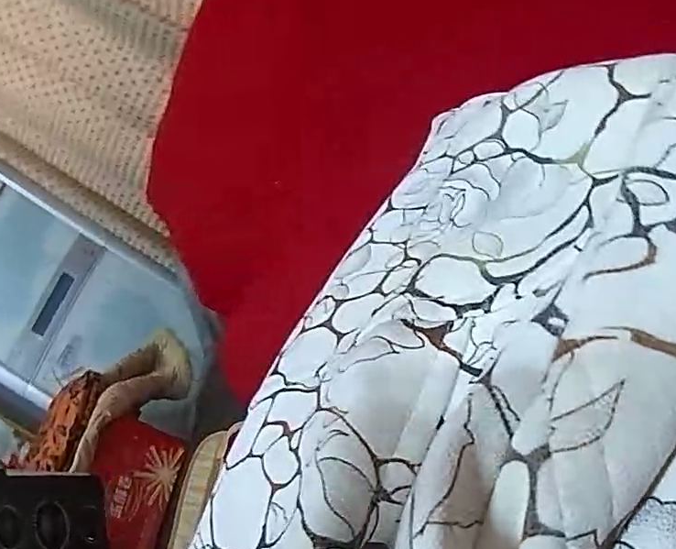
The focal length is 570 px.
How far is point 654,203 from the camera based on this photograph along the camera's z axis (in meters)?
0.10

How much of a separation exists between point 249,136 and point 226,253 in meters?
0.25

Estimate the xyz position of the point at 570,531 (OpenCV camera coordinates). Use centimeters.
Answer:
(3.4, 3.8, 7.3)

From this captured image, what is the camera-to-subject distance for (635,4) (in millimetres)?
280

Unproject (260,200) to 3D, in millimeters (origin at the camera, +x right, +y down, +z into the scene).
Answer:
(-107, -101, 758)

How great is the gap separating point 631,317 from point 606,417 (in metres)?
0.02

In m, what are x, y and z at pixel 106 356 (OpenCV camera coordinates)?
(-0.652, 0.188, 1.469)

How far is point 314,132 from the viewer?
0.61 meters

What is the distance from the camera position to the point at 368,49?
497 mm

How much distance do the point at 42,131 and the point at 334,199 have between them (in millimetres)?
1169

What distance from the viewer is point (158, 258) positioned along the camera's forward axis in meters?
1.60

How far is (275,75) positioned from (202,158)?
0.26 m

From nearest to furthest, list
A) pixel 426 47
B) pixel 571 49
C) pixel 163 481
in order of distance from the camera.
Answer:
pixel 571 49 → pixel 426 47 → pixel 163 481

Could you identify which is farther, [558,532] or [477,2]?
[477,2]

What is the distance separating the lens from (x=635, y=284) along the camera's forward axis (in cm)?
9.3

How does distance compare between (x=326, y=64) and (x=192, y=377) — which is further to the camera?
(x=192, y=377)

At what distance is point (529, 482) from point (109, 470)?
41.23 inches

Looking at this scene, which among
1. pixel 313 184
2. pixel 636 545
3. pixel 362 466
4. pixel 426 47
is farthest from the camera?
pixel 313 184

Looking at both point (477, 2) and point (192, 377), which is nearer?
point (477, 2)

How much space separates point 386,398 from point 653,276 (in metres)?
0.07

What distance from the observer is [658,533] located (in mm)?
66

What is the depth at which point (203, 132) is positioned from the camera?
81.1cm

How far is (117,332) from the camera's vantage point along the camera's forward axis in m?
1.50
